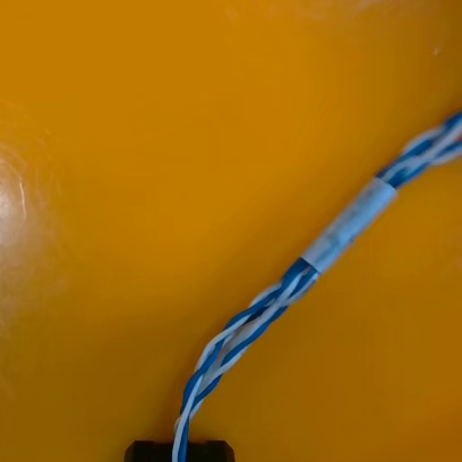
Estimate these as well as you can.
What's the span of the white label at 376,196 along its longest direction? ~22 millimetres.
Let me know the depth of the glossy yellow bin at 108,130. ~86 millimetres.
